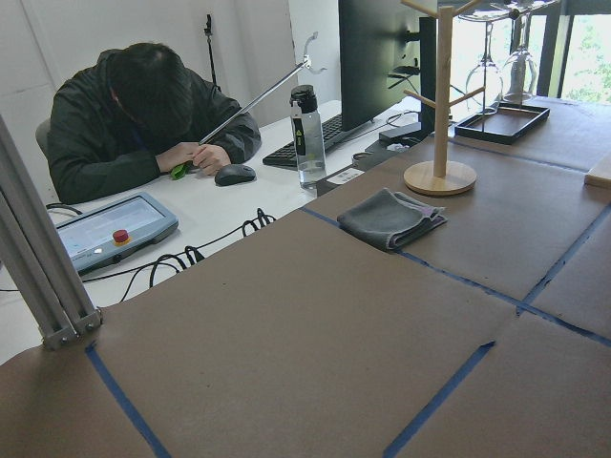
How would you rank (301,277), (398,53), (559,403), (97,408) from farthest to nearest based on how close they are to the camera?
(398,53), (301,277), (97,408), (559,403)

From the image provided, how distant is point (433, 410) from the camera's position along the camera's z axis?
1.390ft

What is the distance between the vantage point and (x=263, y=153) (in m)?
1.152

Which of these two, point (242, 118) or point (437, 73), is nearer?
point (437, 73)

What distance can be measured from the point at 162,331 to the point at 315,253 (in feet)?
0.741

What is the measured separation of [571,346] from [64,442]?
0.522 metres

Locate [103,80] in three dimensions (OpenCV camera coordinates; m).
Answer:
(-0.504, -0.377, 1.105)

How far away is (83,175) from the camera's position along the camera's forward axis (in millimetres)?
1040

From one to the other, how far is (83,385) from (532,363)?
0.475m

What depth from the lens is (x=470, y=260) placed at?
1.927 feet

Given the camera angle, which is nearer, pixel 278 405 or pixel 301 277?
pixel 278 405

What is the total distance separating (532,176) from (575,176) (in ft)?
0.217

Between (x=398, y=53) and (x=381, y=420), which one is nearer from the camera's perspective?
(x=381, y=420)

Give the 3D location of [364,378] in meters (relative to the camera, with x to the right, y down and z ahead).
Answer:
(0.060, 0.151, 0.457)

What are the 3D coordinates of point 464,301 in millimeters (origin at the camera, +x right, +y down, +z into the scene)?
(189, 83, 530)

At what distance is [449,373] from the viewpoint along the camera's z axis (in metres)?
0.454

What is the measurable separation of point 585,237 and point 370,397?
0.390 m

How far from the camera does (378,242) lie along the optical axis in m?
0.625

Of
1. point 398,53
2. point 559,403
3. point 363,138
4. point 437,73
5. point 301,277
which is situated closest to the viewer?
point 559,403

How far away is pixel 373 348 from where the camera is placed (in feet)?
1.598

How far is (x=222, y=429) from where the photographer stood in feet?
1.396

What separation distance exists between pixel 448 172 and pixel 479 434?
1.513 ft

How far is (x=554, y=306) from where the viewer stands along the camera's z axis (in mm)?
512
